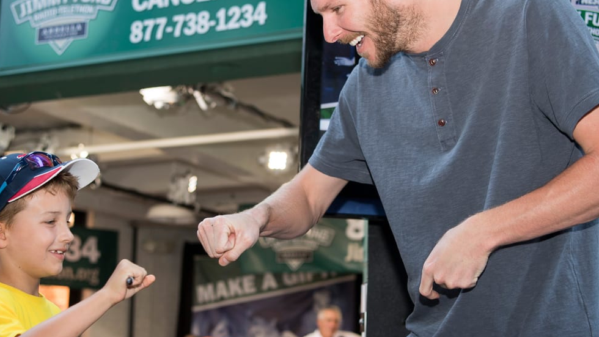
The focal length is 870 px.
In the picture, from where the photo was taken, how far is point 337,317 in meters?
9.51

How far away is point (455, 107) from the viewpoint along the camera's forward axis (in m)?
1.59

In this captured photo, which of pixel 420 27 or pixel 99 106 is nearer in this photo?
pixel 420 27

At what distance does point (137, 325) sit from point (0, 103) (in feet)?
31.7

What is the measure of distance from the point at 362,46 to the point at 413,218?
349mm

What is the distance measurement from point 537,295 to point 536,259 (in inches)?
2.4

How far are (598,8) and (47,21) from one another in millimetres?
3324

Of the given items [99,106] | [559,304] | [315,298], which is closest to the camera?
[559,304]

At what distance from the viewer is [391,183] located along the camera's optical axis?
5.51 feet

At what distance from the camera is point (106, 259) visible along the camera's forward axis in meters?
12.0

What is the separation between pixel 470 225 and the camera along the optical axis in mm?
1364

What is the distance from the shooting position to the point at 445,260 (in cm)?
135

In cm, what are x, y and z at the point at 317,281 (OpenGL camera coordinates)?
(29, -182, -1404)

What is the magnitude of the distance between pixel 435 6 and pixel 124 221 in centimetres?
1346

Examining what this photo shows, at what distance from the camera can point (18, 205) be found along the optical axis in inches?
76.1

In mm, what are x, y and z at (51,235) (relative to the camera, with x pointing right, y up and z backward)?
(-557, -151, -1935)

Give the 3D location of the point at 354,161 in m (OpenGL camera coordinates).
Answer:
(0.12, 0.02, -1.94)

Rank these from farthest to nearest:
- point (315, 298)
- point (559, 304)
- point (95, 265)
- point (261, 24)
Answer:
point (315, 298)
point (95, 265)
point (261, 24)
point (559, 304)

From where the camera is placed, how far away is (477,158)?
1.54 meters

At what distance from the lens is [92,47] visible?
4894mm

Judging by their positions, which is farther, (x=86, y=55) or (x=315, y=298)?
(x=315, y=298)

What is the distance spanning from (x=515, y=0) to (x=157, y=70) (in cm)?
340

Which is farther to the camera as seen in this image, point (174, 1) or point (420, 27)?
point (174, 1)
